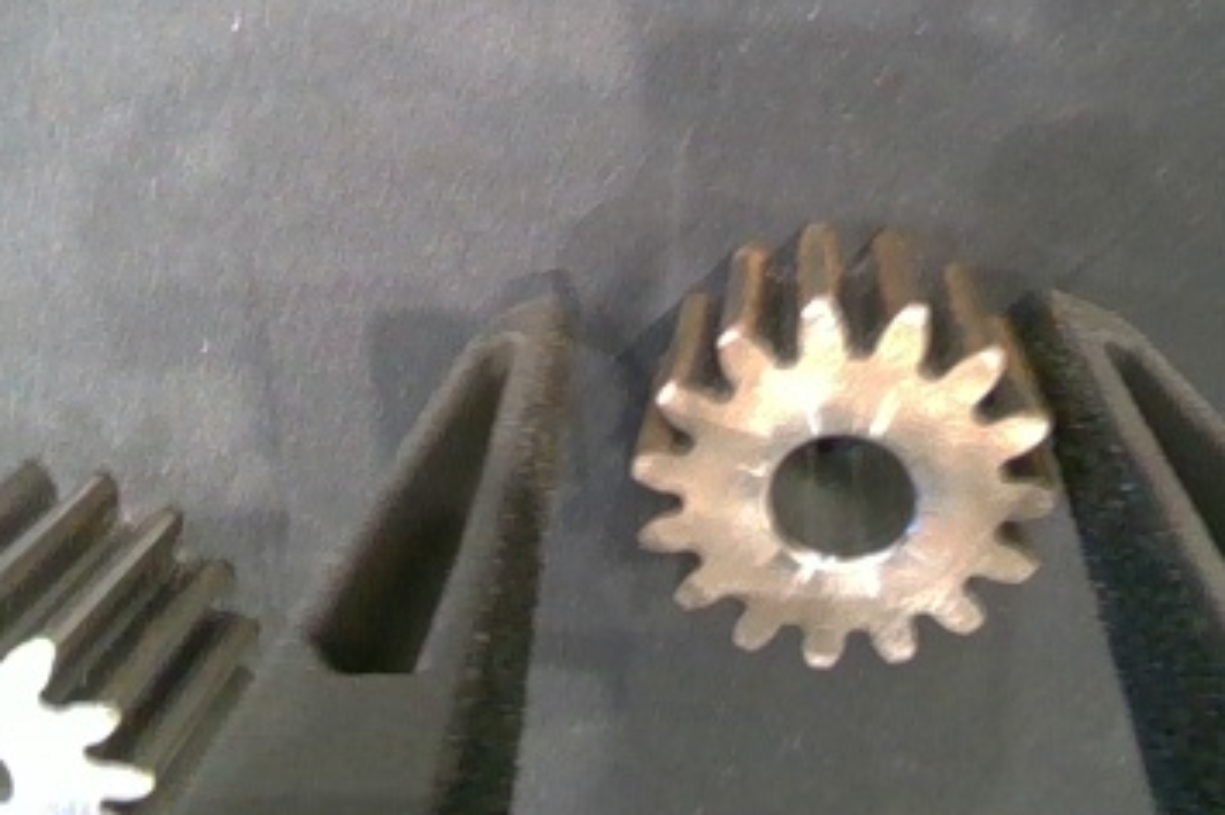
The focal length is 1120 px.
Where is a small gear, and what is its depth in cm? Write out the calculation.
Pixel: (854, 385)
Endpoints: (654, 398), (1051, 501)
Size in the image = sqrt((1051 - 654)^2 + (501 - 398)^2) = 410 px
True size: about 4.0 cm
Depth = focal length * true size / size in the image = 1120 * 4.0 / 410 = 10.9 cm
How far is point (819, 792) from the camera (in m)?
0.161
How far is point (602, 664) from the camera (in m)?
0.155
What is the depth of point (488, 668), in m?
0.080
